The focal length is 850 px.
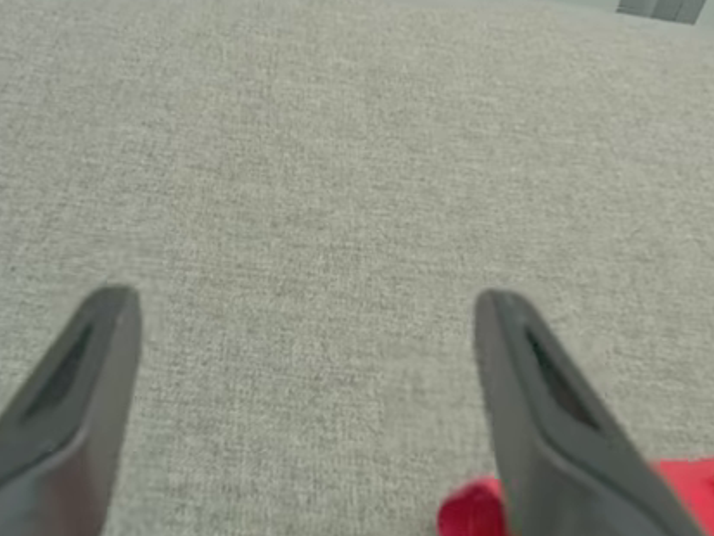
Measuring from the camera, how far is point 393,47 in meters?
0.325

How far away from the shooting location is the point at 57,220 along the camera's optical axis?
21.7cm

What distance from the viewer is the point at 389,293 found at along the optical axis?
220 mm

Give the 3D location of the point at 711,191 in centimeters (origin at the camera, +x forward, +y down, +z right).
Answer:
(28.4, -2.6, 11.5)

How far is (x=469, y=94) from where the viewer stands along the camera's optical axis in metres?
0.305

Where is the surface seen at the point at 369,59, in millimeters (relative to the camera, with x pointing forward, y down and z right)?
(314, -78, 5)

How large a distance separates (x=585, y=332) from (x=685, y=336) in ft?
0.092

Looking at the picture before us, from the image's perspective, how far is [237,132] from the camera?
10.28 inches

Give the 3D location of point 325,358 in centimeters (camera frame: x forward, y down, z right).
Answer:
(20.0, 2.1, -0.7)

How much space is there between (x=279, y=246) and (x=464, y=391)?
63 millimetres

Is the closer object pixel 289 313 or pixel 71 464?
pixel 71 464

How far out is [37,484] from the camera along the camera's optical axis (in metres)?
0.076

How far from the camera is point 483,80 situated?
1.037 feet

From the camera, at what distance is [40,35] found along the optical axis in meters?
0.287

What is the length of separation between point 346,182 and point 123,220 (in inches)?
2.67

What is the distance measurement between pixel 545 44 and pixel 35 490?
0.322m

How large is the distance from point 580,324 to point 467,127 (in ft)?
0.295

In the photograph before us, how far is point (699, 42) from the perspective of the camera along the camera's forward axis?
0.396m

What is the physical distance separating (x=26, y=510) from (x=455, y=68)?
0.893ft
